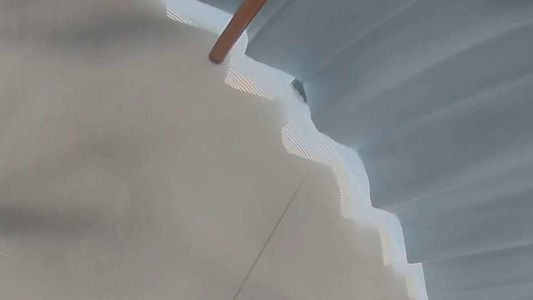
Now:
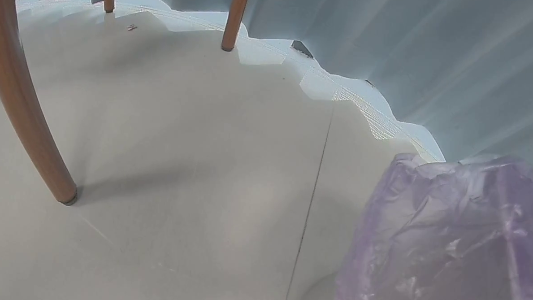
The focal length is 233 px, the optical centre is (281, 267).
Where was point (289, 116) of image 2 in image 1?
[251, 170]
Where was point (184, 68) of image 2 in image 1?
[149, 67]
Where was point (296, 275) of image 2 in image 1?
out of view
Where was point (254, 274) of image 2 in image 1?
out of view
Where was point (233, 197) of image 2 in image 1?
[133, 274]
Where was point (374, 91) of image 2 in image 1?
[359, 162]
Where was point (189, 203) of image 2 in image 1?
[74, 269]
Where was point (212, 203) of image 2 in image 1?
[103, 276]
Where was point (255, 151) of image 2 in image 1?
[187, 210]
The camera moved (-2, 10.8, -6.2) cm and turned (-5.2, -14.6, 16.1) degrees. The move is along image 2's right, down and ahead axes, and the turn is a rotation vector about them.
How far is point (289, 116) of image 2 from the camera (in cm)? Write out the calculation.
Match in image 1: (251, 170)
Lens distortion: too large to triangulate
Depth ≈ 36.7 cm
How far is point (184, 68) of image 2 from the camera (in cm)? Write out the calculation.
Match in image 1: (149, 67)
Lens distortion: too large to triangulate
Depth ≈ 31.5 cm
